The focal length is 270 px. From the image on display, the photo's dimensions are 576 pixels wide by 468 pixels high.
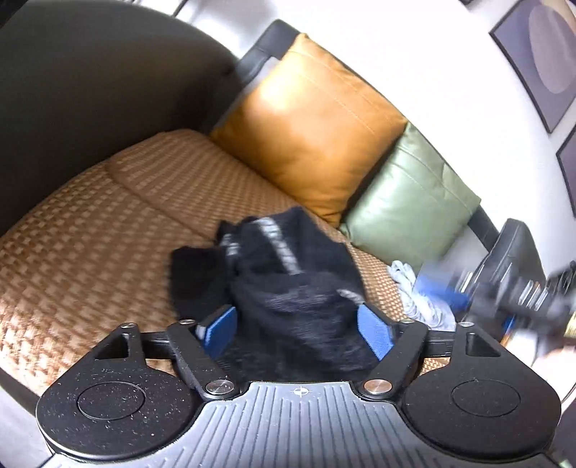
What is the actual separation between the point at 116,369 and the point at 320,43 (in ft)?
3.156

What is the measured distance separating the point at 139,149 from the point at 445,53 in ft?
3.307

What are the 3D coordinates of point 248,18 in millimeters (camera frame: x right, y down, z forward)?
(-150, -772, 657)

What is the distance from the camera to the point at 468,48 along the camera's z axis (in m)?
0.642

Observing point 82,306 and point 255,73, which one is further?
point 255,73

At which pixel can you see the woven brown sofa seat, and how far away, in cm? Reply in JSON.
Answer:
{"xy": [90, 234], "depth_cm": 21.3}

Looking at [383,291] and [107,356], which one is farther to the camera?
[383,291]

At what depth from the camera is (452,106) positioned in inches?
30.14

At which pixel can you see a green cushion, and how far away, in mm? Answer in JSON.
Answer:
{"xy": [410, 202], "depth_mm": 734}

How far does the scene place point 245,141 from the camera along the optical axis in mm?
640

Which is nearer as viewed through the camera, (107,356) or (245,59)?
(107,356)

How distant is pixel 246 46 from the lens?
2.330ft

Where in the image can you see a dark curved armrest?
(72, 90)

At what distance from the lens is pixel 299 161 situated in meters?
0.655

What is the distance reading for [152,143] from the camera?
1.361ft

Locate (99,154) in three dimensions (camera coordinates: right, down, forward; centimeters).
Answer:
(-28.9, -14.0, 31.0)

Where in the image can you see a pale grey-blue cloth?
(420, 298)

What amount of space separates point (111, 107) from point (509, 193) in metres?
1.349

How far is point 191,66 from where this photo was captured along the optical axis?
47.0 cm

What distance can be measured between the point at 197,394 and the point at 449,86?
108.8 centimetres

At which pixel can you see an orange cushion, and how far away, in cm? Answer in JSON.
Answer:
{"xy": [310, 126], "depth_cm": 62.6}

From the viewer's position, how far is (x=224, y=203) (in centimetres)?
43.3
